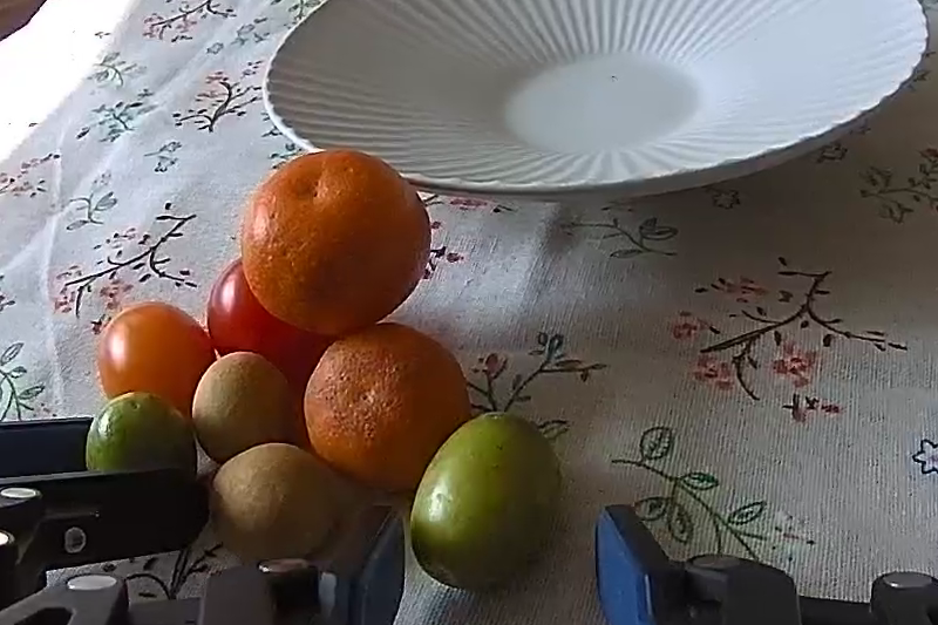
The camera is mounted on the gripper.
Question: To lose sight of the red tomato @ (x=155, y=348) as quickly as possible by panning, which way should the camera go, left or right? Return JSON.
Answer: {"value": "right"}

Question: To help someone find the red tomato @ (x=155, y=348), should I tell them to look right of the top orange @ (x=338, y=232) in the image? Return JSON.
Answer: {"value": "no"}

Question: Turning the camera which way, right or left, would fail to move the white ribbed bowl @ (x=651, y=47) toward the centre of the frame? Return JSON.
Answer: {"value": "left"}

